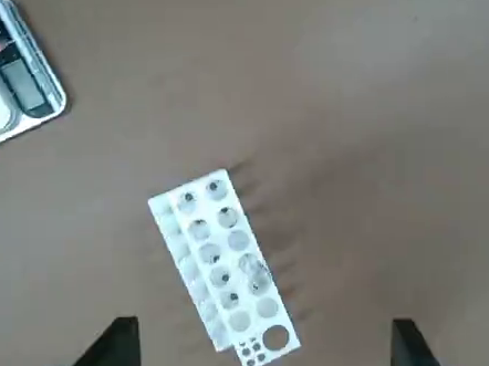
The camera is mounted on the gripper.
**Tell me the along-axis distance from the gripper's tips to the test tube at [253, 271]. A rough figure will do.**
Close to 31cm.

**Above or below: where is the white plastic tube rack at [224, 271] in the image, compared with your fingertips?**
The white plastic tube rack at [224, 271] appears above the fingertips in the image.

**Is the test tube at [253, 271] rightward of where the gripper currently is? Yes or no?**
no

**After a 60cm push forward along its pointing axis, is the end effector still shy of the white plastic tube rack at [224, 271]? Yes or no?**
no

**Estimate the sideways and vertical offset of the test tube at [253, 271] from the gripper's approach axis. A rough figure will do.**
In the gripper's frame, pointing the fingers straight at the test tube at [253, 271] calls for a shift of 4cm to the left and 8cm down.

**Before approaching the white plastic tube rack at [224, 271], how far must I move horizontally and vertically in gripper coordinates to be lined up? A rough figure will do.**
The gripper should go 7cm to the left and 8cm down.

